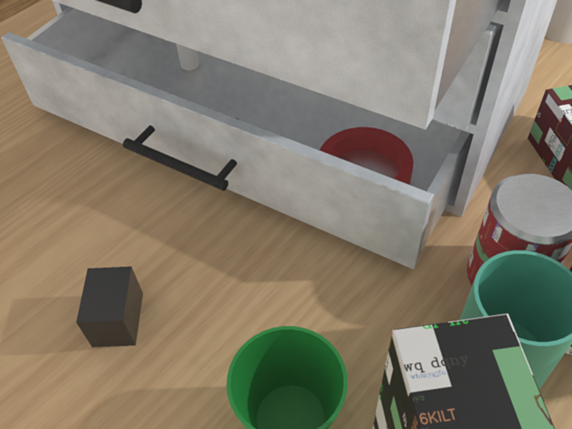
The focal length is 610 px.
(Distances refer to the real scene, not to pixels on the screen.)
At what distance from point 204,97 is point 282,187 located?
0.691 feet

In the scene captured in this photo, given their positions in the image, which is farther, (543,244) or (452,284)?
(452,284)

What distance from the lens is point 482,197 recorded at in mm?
642

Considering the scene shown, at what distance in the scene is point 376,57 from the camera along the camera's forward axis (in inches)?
13.87

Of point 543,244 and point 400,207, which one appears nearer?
point 543,244

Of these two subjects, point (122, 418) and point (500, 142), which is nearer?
point (122, 418)

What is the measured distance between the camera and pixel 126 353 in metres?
0.547

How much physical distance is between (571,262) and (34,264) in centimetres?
52.7

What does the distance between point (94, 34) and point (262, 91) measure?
0.759ft

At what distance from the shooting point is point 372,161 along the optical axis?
66.3 centimetres

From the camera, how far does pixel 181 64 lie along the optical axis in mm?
769

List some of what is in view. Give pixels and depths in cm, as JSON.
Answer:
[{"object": "block", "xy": [110, 307], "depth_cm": 52.4}, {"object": "can", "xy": [525, 220], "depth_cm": 48.4}]

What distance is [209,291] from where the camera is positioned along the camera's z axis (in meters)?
0.584

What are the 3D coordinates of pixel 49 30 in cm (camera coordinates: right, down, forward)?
(-27.5, -21.4, 71.1)

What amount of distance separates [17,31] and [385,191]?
0.629m

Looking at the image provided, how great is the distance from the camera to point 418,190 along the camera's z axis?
50.8cm

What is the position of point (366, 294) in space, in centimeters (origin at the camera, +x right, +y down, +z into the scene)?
(7.6, 7.5, 57.5)

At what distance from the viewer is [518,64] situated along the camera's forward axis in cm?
55.3
